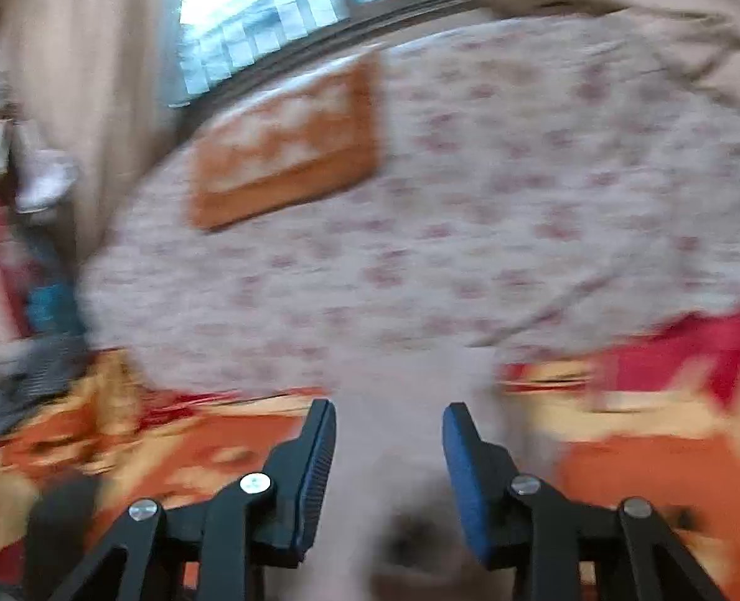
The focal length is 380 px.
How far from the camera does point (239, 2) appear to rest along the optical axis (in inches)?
40.09

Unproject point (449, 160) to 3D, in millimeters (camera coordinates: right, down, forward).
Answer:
(117, -211, 539)

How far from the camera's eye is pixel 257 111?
65.9 centimetres

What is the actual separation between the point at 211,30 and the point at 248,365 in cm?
128.0

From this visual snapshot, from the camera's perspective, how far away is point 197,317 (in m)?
0.708

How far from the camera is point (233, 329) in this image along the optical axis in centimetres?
65.6

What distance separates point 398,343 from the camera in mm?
528

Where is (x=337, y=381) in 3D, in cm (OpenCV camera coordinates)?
(-5.0, 12.1, 56.2)

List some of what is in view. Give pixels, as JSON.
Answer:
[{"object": "beige garment", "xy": [402, 448]}]

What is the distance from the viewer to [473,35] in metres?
0.512

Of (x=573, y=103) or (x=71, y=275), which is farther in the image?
(x=71, y=275)

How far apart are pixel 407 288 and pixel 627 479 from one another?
1.257 ft

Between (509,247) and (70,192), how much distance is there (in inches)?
55.38

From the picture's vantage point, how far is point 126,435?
56.6 centimetres

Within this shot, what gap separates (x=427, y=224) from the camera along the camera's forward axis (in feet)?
1.856

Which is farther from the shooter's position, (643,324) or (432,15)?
(432,15)

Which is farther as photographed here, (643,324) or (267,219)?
(267,219)

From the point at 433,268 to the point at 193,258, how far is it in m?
0.503
